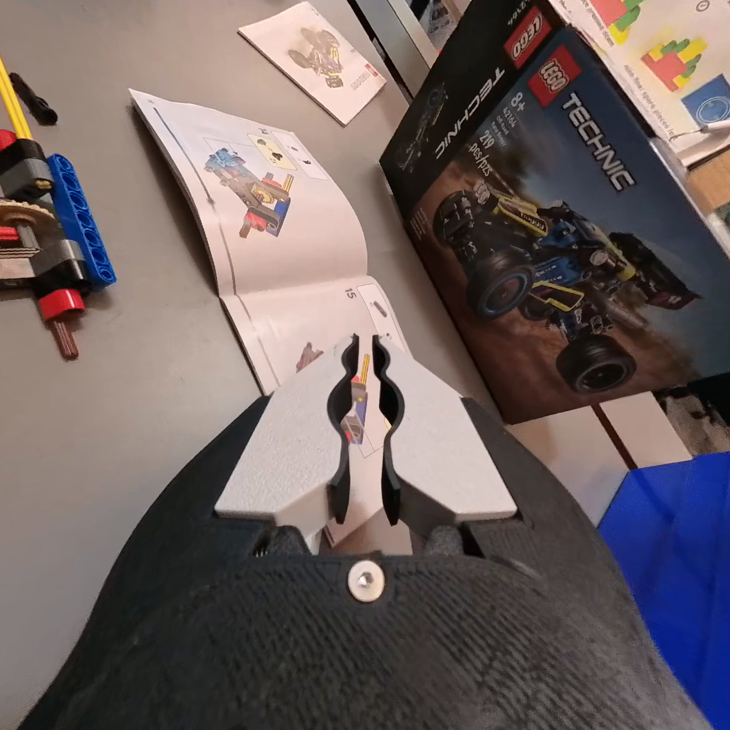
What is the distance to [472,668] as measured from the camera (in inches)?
1.62

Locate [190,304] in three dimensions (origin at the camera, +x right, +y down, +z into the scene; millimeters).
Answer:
(-86, -30, 153)

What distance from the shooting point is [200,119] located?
18.8 centimetres

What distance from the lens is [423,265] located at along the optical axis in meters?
0.263

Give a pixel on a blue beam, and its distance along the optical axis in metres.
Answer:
(81, 220), 0.126 metres

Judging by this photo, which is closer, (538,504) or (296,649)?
(296,649)

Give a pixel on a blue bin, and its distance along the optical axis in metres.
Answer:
[675, 555], 0.185 metres

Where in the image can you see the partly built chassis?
[37,236]

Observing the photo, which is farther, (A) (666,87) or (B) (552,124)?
(A) (666,87)

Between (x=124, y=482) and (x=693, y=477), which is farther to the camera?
(x=693, y=477)

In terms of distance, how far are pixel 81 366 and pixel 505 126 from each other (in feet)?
0.836

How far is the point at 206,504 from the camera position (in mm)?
65

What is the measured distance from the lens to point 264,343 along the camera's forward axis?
0.531ft

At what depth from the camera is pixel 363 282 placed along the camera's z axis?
21.2cm

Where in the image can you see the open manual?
[276,220]

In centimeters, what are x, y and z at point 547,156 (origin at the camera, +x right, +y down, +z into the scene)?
(10.4, -12.0, 17.6)

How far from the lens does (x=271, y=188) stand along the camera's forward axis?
0.179 meters

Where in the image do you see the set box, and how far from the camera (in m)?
(556, 236), 0.182 m

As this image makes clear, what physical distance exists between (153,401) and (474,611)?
0.136 metres

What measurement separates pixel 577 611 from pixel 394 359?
0.079 meters

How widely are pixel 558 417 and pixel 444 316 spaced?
0.475 feet

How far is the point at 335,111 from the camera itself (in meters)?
0.275
